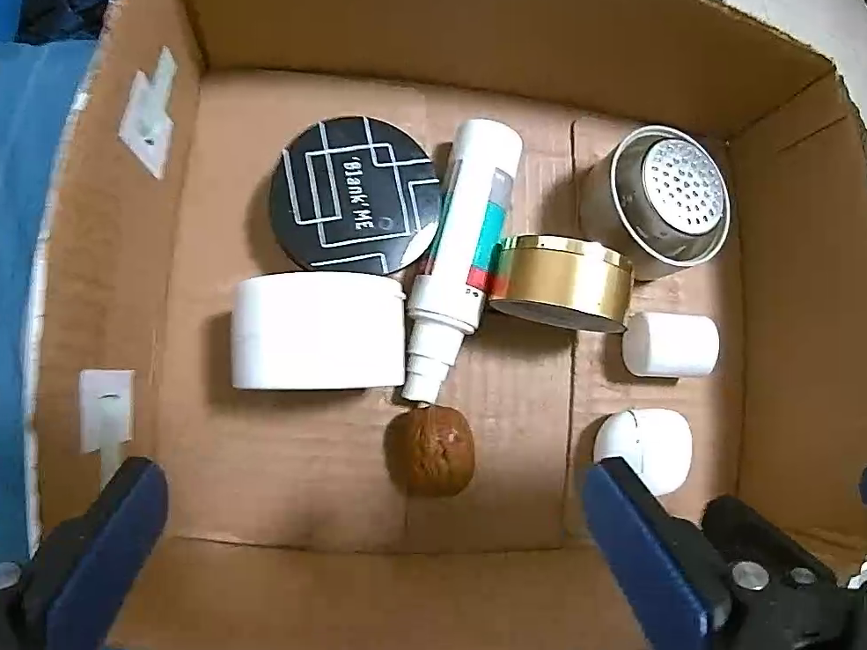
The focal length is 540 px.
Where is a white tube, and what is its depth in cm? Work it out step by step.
Location: (449, 291)
Edges: (420, 402), (494, 121)
Span in pixels = √((494 - 420)² + (402 - 121)²) = 291 px
True span ≈ 12.9 cm
Depth = focal length · true span / span in pixels = 540 · 12.9 / 291 = 23.9 cm
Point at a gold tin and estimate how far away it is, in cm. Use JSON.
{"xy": [567, 283], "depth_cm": 20.6}
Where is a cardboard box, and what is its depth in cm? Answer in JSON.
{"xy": [292, 561], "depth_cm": 21.0}
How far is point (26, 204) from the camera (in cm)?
23.3
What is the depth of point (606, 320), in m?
0.212
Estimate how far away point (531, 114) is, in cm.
26.4
